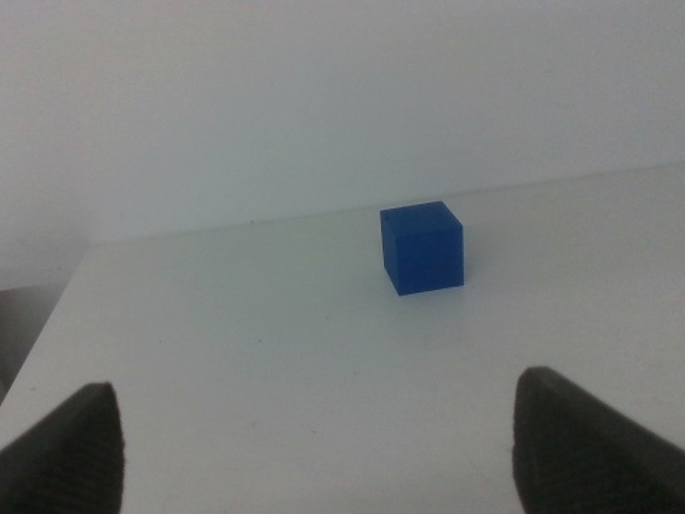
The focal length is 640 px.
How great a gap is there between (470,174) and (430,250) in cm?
20.1

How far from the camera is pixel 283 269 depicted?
563 millimetres

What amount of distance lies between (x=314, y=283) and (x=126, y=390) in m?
0.174

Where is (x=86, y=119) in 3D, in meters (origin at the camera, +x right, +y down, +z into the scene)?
(-0.240, -0.129, 0.596)

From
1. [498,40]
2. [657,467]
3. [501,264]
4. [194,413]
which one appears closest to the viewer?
[657,467]

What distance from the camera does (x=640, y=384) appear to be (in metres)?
0.379

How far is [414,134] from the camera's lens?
63.1 cm

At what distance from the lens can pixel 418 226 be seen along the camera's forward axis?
480mm

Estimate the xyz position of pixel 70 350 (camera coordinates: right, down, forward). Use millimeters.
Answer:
(-208, 72, 485)

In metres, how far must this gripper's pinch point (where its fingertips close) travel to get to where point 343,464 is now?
0.246

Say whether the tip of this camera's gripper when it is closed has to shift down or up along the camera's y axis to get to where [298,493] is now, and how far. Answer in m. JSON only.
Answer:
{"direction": "down", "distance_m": 0.094}

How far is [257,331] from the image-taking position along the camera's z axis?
0.478m

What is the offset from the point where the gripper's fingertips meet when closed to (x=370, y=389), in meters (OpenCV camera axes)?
(0.020, 0.053, 0.285)

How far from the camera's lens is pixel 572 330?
434 mm

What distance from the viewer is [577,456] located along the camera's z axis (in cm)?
9.7

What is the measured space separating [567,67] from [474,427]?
39.2 centimetres

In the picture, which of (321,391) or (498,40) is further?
(498,40)

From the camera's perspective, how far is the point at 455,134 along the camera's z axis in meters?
0.634

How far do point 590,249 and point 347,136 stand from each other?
0.793ft

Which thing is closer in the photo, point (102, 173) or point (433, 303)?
point (433, 303)

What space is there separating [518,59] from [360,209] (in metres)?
0.203

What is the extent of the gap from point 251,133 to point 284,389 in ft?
0.956

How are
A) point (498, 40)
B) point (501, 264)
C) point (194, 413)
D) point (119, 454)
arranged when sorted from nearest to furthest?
1. point (119, 454)
2. point (194, 413)
3. point (501, 264)
4. point (498, 40)

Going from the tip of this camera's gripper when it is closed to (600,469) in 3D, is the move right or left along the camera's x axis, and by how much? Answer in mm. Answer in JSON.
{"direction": "right", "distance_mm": 37}

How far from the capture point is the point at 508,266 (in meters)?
0.521

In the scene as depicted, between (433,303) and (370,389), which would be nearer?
(370,389)

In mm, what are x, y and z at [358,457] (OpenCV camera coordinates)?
(9, 110, 354)
